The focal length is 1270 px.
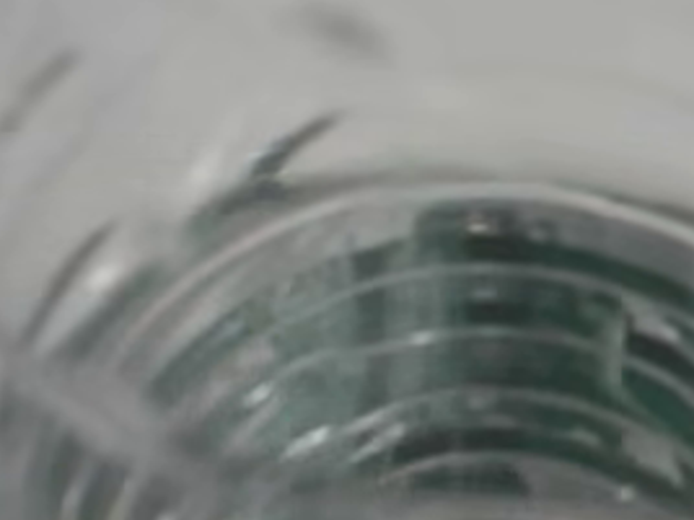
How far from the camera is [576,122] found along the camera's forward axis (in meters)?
0.232

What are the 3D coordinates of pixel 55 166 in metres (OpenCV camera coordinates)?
(-0.047, -0.015, 0.213)

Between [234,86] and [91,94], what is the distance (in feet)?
0.083

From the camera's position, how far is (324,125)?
0.228 metres

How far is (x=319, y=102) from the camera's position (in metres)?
0.233

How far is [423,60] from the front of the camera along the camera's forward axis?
244 mm

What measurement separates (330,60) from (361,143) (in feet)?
0.086

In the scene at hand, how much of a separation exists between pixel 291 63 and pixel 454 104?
0.106 ft

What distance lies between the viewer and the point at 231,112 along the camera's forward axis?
0.229 metres

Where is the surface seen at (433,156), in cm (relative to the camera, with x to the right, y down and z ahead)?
(1.5, -1.8, 22.2)

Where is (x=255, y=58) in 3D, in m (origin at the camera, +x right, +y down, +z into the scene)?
(-0.017, -0.038, 0.242)

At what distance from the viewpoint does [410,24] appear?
0.253 meters

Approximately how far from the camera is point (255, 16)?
0.825 ft

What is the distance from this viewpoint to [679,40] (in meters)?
0.253

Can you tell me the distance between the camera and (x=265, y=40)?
0.246 meters

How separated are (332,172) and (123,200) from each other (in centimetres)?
3.5

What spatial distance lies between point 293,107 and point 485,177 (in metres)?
0.039

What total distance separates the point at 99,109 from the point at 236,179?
0.098ft
